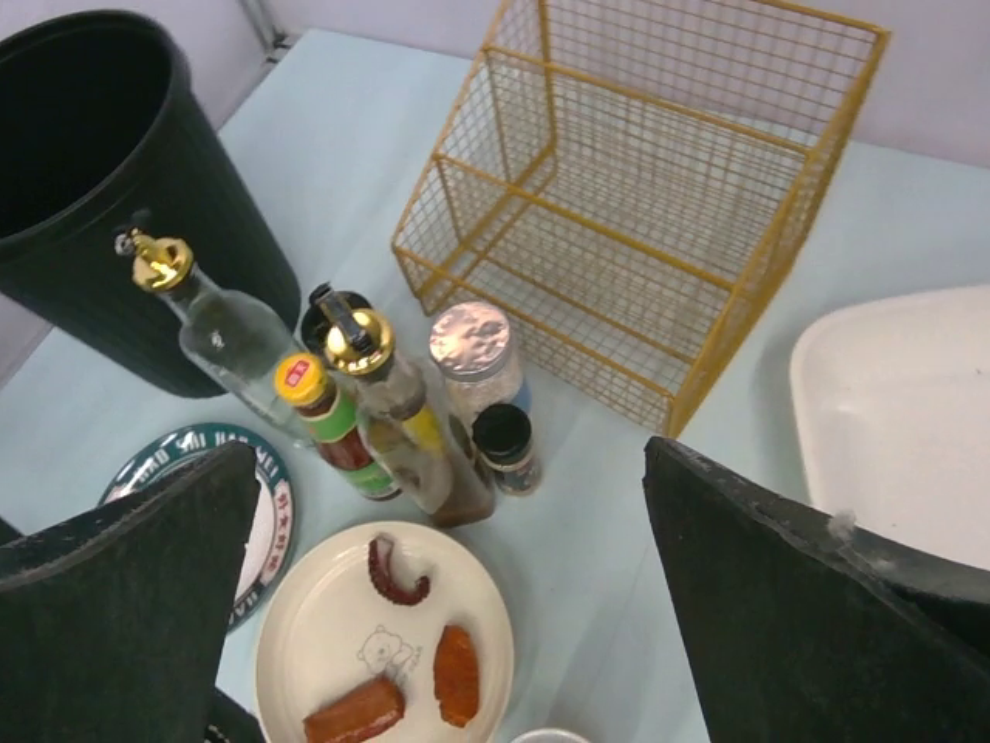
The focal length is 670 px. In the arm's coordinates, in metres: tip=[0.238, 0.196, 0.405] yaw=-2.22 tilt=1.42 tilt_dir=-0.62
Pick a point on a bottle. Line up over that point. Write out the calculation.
Bottle: pixel (234, 336)
Going straight down, the gripper lands at: (575, 663)
Error right in the image ≈ -0.189 m
Error up in the image ≈ 0.180 m
Image right, in the arm's axes = (cos(yaw), sin(yaw)) = (cos(-2.22), sin(-2.22)) = (-0.605, -0.797)
Image up, in the arm's axes = (-sin(yaw), cos(yaw)) = (0.797, -0.605)
Move = error right × image right + error up × image up = -0.189 × (-0.605, -0.797) + 0.180 × (0.797, -0.605) = (0.258, 0.042) m
Goal = tip + move = (0.238, 0.196) + (0.258, 0.042) = (0.496, 0.238) m
Distance to move = √(0.258² + 0.042²) = 0.261 m
Lined up before the move (within 0.02 m)? 0.261 ≥ 0.02, so no
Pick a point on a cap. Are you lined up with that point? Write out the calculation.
Cap: pixel (302, 380)
Going straight down, the gripper lands at: (575, 663)
Error right in the image ≈ -0.139 m
Error up in the image ≈ 0.144 m
Image right, in the arm's axes = (cos(yaw), sin(yaw)) = (cos(-2.22), sin(-2.22)) = (-0.605, -0.797)
Image up, in the arm's axes = (-sin(yaw), cos(yaw)) = (0.797, -0.605)
Move = error right × image right + error up × image up = -0.139 × (-0.605, -0.797) + 0.144 × (0.797, -0.605) = (0.199, 0.024) m
Goal = tip + move = (0.238, 0.196) + (0.199, 0.024) = (0.437, 0.220) m
Distance to move = √(0.199² + 0.024²) = 0.200 m
Lined up (within 0.02 m)? 0.200 ≥ 0.02, so no
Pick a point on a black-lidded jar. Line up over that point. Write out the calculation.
Black-lidded jar: pixel (501, 426)
Going straight down, the gripper lands at: (575, 663)
Error right in the image ≈ -0.030 m
Error up in the image ≈ 0.142 m
Image right, in the arm's axes = (cos(yaw), sin(yaw)) = (cos(-2.22), sin(-2.22)) = (-0.605, -0.797)
Image up, in the arm's axes = (-sin(yaw), cos(yaw)) = (0.797, -0.605)
Move = error right × image right + error up × image up = -0.030 × (-0.605, -0.797) + 0.142 × (0.797, -0.605) = (0.131, -0.062) m
Goal = tip + move = (0.238, 0.196) + (0.131, -0.062) = (0.369, 0.134) m
Distance to move = √(0.131² + (-0.062)²) = 0.145 m
Lined up before the move (within 0.02 m)? 0.145 ≥ 0.02, so no
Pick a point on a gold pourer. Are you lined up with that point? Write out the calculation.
Gold pourer: pixel (164, 259)
Going straight down, the gripper lands at: (575, 663)
Error right in the image ≈ -0.195 m
Error up in the image ≈ 0.188 m
Image right, in the arm's axes = (cos(yaw), sin(yaw)) = (cos(-2.22), sin(-2.22)) = (-0.605, -0.797)
Image up, in the arm's axes = (-sin(yaw), cos(yaw)) = (0.797, -0.605)
Move = error right × image right + error up × image up = -0.195 × (-0.605, -0.797) + 0.188 × (0.797, -0.605) = (0.268, 0.042) m
Goal = tip + move = (0.238, 0.196) + (0.268, 0.042) = (0.506, 0.238) m
Distance to move = √(0.268² + 0.042²) = 0.271 m
Lined up (within 0.02 m)? 0.271 ≥ 0.02, so no
